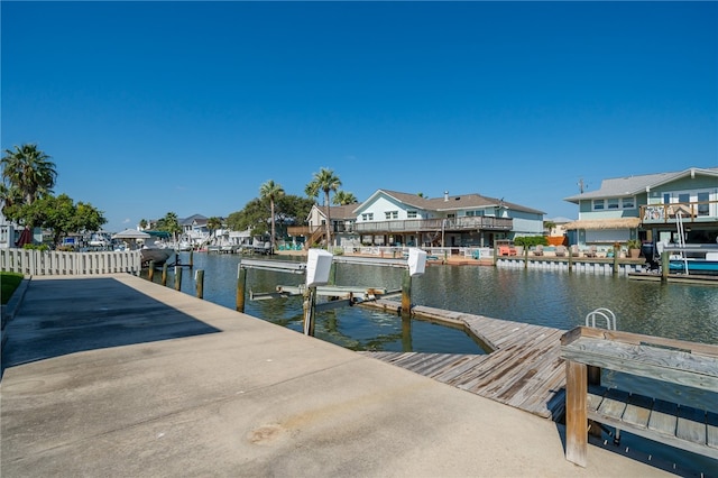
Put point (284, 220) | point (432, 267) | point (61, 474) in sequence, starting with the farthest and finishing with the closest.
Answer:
point (284, 220)
point (432, 267)
point (61, 474)

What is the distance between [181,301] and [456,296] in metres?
11.0

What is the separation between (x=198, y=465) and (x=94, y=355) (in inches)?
150

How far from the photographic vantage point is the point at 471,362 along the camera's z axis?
6.22 metres

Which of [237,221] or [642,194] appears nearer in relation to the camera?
[642,194]

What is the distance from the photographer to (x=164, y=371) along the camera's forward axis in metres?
4.84

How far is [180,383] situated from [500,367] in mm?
4720

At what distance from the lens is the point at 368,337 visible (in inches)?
401

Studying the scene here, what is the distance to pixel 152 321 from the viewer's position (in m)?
7.91

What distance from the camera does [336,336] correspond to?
10461 millimetres

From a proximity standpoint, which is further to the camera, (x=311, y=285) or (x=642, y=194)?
(x=642, y=194)

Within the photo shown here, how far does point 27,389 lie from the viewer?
4.17 metres

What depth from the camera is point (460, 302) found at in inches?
595

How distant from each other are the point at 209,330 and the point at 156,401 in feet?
11.0

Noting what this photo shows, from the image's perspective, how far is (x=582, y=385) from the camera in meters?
2.87

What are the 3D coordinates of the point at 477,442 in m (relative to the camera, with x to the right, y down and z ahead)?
(1.03, 1.77, 3.24)

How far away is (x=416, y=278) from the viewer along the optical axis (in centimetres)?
2236

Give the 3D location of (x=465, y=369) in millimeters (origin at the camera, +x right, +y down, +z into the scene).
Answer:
(1666, 2054, 5855)

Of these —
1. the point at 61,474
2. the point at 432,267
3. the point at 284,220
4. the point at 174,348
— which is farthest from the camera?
the point at 284,220

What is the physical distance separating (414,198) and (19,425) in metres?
45.2

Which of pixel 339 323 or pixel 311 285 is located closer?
pixel 311 285

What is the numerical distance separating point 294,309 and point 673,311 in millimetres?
13479

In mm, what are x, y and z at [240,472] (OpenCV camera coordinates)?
(-864, 1708, 2721)
